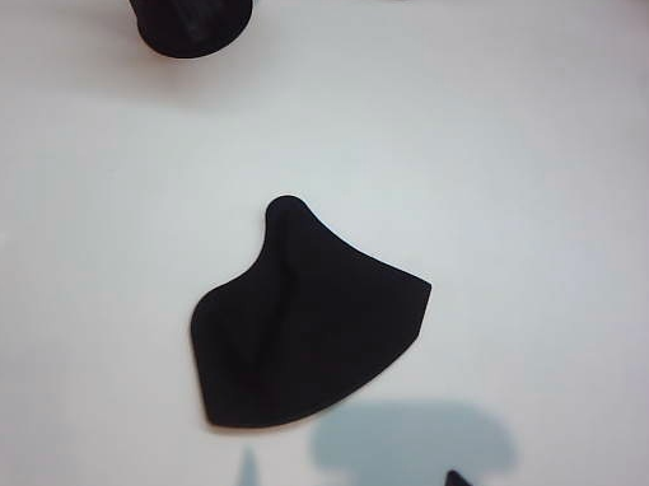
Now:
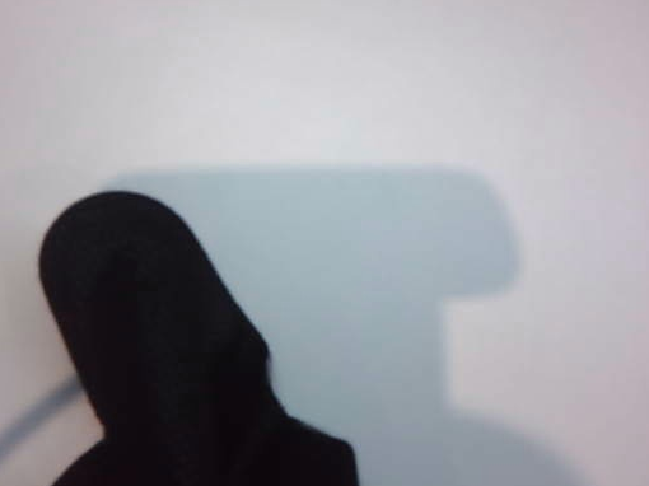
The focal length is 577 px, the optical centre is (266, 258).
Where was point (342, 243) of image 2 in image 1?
[318, 213]
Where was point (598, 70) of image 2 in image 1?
[394, 156]
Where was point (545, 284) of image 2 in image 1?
[382, 218]
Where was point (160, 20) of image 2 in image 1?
[257, 158]
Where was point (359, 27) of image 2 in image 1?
[318, 153]
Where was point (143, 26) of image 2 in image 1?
[252, 160]
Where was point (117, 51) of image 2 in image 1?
[244, 167]
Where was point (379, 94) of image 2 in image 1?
[326, 170]
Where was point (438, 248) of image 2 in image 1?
[347, 211]
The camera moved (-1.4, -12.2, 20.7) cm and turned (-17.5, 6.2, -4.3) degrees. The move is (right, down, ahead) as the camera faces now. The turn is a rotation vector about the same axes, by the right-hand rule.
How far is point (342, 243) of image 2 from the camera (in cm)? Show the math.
Same point in image 1: (318, 213)
Lens distortion: small
Corrected for the turn = (318, 213) rotated by (17.5, -6.2, 4.3) degrees = (267, 28)
Disparity in y = 28 - 243 = -215 px
Pixels from centre = 28 - 258 = -230 px
Depth = (focal length × move down - pixels from centre × move ahead) / disparity = (577 × (-12.2) - (-230) × 20.7) / (-215) = (-7039.4 - (-4761)) / (-215) = -2278.4 / (-215) = 10.6 cm
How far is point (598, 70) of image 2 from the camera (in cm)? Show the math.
Same point in image 1: (394, 156)
Lens distortion: small
Corrected for the turn = (394, 156) rotated by (17.5, -6.2, 4.3) degrees = (354, -29)
Disparity in x = 354 - 598 = -244 px
Pixels from centre = 354 - 266 = 88 px
Depth = (focal length × move right - pixels from centre × move ahead) / disparity = (577 × (-1.4) - 88 × 20.7) / (-244) = (-807.8 - 1821.6) / (-244) = -2629.4 / (-244) = 10.8 cm
